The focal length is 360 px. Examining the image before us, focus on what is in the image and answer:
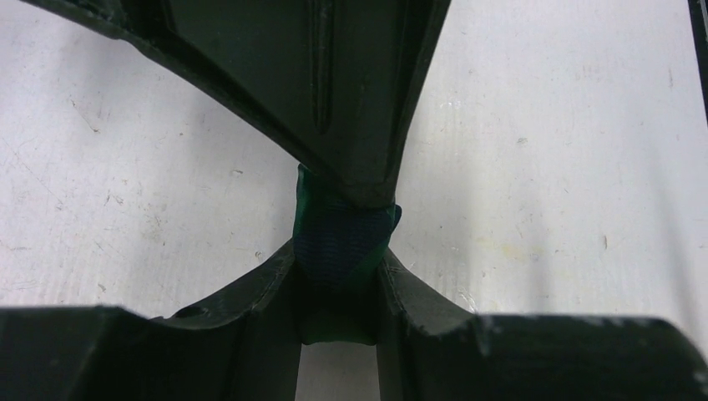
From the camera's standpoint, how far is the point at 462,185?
0.534ft

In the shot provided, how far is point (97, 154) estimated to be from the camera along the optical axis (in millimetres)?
160

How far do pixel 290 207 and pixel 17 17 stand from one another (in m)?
0.17

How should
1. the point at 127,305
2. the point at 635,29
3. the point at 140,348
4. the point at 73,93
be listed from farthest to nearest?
the point at 635,29, the point at 73,93, the point at 127,305, the point at 140,348

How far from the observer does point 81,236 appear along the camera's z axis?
0.495 feet

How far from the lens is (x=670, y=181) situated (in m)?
0.17

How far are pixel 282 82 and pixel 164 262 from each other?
105 mm

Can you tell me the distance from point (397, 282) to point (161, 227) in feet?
0.36

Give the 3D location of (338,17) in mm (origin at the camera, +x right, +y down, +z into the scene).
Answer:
(-3, -40, 76)

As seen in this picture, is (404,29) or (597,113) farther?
(597,113)

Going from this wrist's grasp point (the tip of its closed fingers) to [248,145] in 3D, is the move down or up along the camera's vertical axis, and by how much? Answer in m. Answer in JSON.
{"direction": "up", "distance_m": 0.044}

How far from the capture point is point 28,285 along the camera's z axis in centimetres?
14.5

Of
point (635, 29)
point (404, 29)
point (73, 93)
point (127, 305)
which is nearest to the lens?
point (404, 29)

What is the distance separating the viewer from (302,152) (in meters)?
0.10

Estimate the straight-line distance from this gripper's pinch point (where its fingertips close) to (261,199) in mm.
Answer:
40

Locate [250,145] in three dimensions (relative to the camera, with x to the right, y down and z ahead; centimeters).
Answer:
(-4.6, -2.7, 16.3)

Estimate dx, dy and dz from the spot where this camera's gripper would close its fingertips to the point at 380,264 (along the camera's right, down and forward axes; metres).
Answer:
(0.014, 0.001, -0.040)

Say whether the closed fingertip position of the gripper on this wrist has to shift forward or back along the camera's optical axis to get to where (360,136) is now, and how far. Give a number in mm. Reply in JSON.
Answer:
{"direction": "back", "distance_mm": 55}

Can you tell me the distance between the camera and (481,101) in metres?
0.17

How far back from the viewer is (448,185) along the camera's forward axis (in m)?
0.16

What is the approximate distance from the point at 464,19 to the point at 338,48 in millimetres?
136

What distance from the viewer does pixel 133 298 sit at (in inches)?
5.73

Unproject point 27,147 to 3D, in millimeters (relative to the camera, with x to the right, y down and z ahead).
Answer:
(-146, -26, 160)

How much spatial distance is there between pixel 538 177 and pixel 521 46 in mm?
70

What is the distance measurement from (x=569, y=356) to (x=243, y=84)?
0.08m

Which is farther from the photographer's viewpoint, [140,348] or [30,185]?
[30,185]

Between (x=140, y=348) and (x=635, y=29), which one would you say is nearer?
(x=140, y=348)
